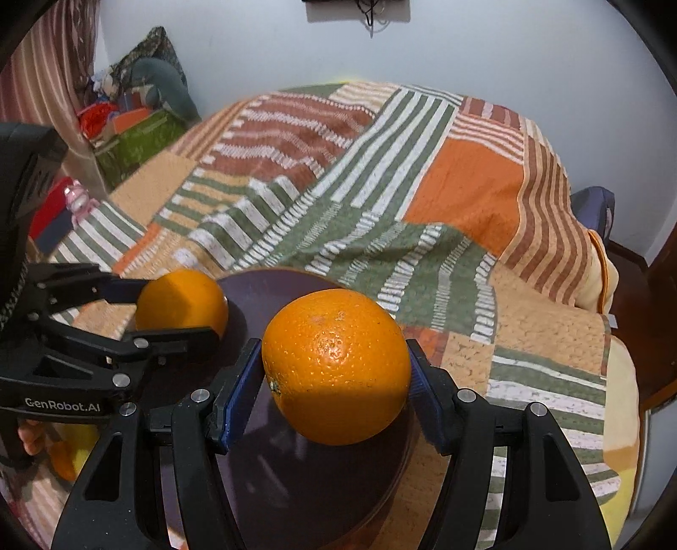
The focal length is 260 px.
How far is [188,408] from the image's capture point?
0.064 meters

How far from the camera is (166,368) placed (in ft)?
0.330

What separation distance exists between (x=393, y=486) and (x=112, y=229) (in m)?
0.402

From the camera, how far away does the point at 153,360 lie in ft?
0.301

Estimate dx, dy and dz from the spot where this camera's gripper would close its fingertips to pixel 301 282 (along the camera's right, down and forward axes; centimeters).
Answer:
(-2.1, -3.5, 4.9)

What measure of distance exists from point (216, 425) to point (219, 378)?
0.078 feet

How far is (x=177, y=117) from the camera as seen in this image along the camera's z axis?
105.8 cm

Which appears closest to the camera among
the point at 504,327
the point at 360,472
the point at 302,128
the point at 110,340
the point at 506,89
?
the point at 110,340

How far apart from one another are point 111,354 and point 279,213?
20.8cm

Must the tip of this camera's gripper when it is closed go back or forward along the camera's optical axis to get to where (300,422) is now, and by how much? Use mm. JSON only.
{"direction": "back", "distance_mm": 43}

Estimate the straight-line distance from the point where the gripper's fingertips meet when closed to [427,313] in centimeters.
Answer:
7.8

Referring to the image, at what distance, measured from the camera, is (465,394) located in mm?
69

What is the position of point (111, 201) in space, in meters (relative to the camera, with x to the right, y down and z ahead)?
(-0.321, -0.117, 0.271)

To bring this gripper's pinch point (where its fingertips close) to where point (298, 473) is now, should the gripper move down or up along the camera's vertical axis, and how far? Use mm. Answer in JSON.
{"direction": "down", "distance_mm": 63}

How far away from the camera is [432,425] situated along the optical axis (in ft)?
0.222

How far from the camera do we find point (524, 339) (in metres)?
0.141

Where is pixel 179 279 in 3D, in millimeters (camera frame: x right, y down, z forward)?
(-97, 0, 148)

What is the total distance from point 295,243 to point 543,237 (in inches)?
9.97

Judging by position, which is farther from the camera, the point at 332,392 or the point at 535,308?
the point at 535,308

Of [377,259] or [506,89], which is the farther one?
[506,89]

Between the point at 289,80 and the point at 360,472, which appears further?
the point at 289,80

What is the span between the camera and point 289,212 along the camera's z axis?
259 mm

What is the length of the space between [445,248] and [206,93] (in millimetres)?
1496

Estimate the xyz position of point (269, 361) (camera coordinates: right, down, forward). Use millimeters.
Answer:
(-24, 32, 97)

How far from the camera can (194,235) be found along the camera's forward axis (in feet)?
0.710

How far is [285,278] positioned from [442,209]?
0.158 meters

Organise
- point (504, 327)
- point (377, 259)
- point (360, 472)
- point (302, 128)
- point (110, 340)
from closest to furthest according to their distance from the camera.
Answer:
1. point (110, 340)
2. point (360, 472)
3. point (504, 327)
4. point (377, 259)
5. point (302, 128)
